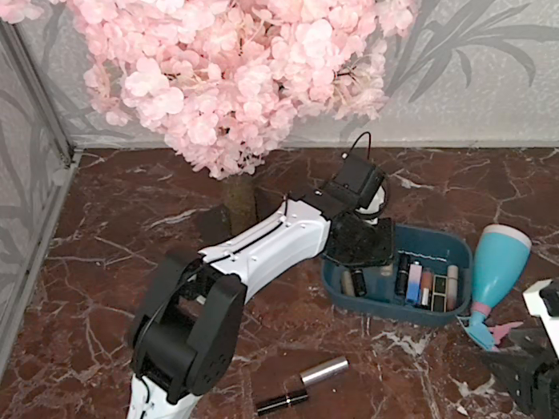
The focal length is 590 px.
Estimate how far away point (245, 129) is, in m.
0.739
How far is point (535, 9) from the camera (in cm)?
104.1
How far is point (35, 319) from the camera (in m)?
0.989
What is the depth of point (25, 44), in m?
1.054
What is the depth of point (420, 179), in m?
1.176
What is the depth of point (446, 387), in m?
0.909
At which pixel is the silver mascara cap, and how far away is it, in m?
(334, 368), 0.910 m
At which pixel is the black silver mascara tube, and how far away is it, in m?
(289, 400), 0.875 m
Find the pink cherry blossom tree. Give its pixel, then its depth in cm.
(227, 18), 68.0 cm
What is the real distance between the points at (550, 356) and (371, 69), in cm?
40.7
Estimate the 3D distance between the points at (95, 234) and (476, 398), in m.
0.724
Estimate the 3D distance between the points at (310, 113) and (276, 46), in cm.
11.6
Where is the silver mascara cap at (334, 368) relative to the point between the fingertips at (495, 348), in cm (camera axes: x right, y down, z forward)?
-18.7, 8.3, 20.6
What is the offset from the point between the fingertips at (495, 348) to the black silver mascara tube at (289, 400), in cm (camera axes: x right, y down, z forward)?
-25.5, 12.1, 17.1
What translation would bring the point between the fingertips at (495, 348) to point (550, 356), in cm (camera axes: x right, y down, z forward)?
2.7, -1.6, -9.9
